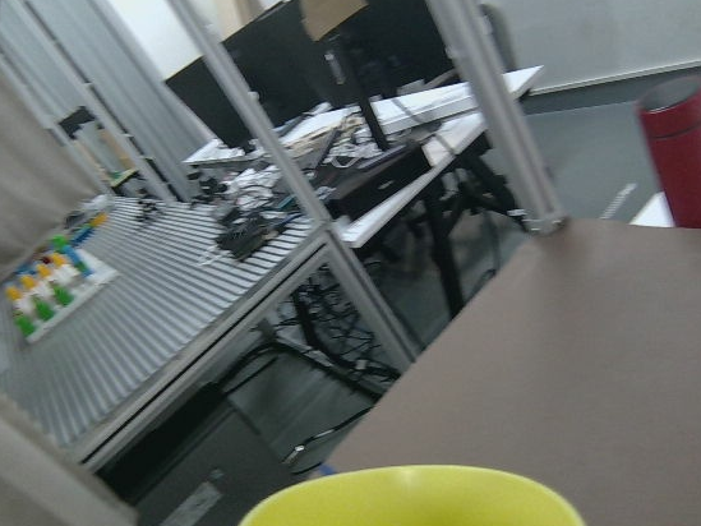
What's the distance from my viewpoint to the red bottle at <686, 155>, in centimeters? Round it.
The camera is separated from the red bottle at <686, 155> by 58 centimeters.
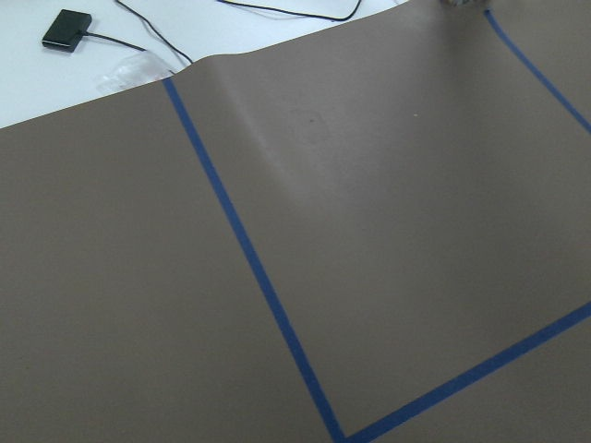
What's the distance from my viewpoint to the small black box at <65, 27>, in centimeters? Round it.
The camera is separated from the small black box at <65, 27> by 65 centimeters.
